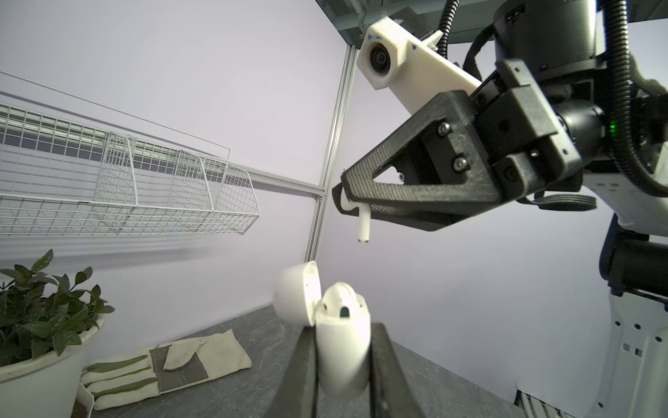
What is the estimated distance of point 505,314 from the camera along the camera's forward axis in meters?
0.655

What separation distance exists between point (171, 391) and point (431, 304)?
676 mm

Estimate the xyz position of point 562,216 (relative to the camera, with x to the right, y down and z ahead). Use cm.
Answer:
(58.7, 2.5, 61.2)

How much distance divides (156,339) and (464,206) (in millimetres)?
679

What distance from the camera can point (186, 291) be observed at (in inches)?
22.34

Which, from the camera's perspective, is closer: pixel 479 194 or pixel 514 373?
pixel 479 194

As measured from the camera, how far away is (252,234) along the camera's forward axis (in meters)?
0.717

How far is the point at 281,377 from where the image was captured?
48.9 centimetres

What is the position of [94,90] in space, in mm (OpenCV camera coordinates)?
(-384, -170, 367)

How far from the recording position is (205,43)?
49.1 centimetres

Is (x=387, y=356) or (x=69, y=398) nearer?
(x=387, y=356)

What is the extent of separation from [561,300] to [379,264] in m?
0.489

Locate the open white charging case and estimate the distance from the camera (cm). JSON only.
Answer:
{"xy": [343, 361], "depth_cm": 7.6}

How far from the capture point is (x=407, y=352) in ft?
2.235

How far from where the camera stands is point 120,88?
15.42 inches

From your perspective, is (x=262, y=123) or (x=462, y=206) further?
(x=262, y=123)

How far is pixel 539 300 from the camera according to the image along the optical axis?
0.622 m

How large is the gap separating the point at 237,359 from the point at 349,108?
851 mm
